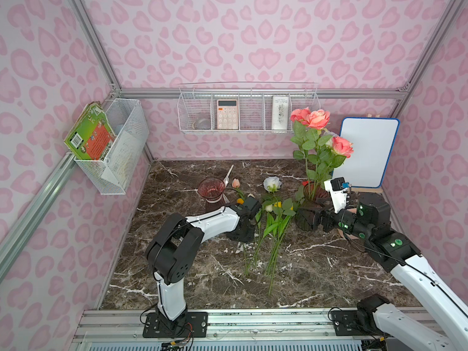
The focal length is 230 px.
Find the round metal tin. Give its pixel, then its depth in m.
(202, 124), 0.950 m
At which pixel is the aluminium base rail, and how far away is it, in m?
(304, 325), 0.760 m
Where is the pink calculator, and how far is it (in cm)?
(227, 109), 95.4 cm
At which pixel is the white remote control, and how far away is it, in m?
(280, 108), 0.938 m
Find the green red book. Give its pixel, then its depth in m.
(90, 136), 0.728 m
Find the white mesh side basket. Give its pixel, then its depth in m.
(113, 175), 0.735 m
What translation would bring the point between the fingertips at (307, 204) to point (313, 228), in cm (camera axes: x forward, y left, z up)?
-8.6, 0.5, -5.5
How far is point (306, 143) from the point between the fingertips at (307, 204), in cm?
19.8
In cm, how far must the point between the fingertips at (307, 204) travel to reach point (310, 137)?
21.5
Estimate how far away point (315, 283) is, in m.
0.833
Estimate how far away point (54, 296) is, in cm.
67.7
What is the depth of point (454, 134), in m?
0.784
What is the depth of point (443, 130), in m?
0.811
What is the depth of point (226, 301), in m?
0.799
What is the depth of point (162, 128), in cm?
112.7
